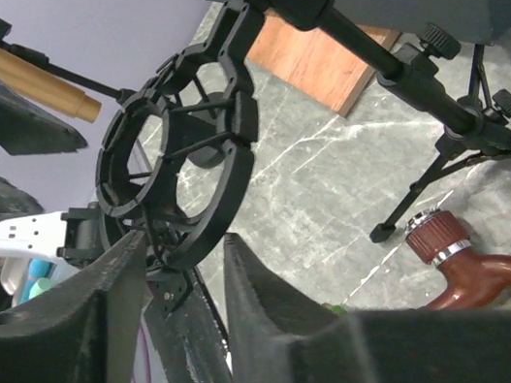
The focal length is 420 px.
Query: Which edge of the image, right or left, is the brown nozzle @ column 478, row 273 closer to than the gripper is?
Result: Right
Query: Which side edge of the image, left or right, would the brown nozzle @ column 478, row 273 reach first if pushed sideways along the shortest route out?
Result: Right
